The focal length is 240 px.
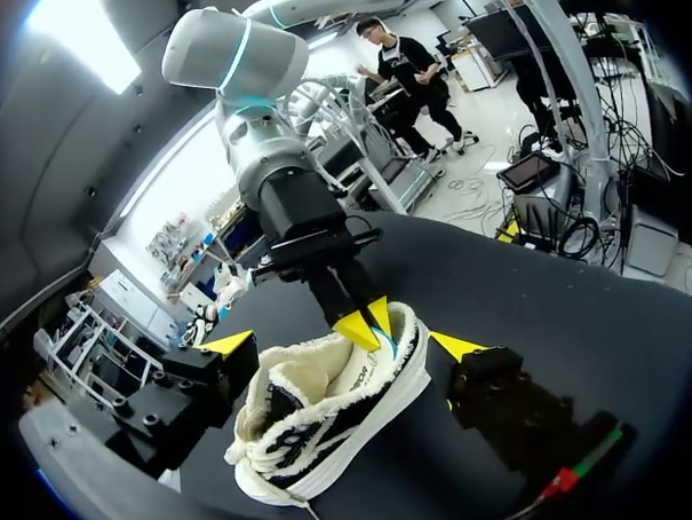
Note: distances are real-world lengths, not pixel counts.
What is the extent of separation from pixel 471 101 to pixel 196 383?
380.1 centimetres

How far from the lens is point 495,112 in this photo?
1.936 meters

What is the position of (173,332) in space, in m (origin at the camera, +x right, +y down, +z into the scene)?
(-2.799, 1.217, 3.078)

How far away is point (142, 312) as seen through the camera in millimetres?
2890

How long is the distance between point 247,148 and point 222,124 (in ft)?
0.286

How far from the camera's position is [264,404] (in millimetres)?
173

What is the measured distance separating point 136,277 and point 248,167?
15.713 ft

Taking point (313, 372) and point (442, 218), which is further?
point (442, 218)

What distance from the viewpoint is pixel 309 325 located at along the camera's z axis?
0.347 metres

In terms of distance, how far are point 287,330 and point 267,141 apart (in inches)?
11.20

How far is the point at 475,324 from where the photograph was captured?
186mm

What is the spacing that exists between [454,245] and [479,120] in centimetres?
268.4

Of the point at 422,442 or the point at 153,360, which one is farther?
the point at 153,360

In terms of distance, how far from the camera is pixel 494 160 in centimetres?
150.3

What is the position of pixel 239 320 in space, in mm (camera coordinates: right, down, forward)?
(-259, 149, 538)

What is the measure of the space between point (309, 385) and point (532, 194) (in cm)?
98.5

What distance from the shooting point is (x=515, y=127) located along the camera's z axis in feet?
5.116

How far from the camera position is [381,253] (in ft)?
1.148

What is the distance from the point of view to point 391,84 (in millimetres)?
1856

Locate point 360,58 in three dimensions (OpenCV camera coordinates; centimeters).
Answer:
(33.3, -425.9, 382.8)

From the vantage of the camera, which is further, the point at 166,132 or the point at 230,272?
the point at 166,132

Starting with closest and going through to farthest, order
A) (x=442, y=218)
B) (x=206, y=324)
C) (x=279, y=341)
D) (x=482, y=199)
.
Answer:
1. (x=279, y=341)
2. (x=206, y=324)
3. (x=482, y=199)
4. (x=442, y=218)

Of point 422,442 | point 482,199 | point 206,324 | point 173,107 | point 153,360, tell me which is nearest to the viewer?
point 422,442
